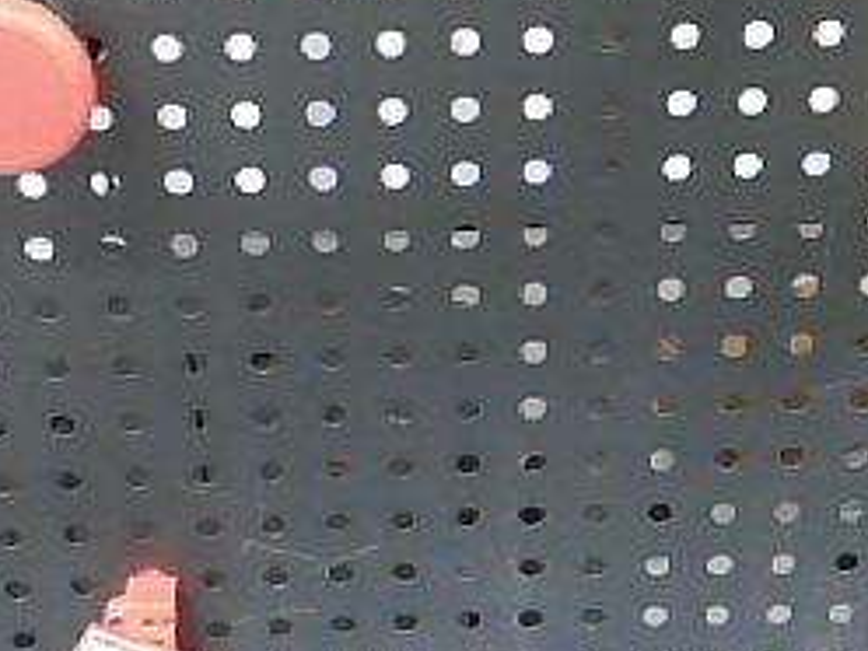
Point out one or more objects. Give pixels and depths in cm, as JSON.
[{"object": "black perforated pegboard panel", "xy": [194, 208], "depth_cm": 38.2}]
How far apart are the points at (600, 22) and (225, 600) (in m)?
0.18
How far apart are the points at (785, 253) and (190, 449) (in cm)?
14.8
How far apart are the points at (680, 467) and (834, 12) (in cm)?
11.9
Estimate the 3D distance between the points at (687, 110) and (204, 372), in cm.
12.7
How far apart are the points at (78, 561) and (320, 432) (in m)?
0.07
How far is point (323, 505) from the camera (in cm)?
42.0
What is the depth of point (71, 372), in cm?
39.9
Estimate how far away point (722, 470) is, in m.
0.42
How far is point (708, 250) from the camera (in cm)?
39.4
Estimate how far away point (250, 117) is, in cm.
37.2
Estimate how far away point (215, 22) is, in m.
0.36
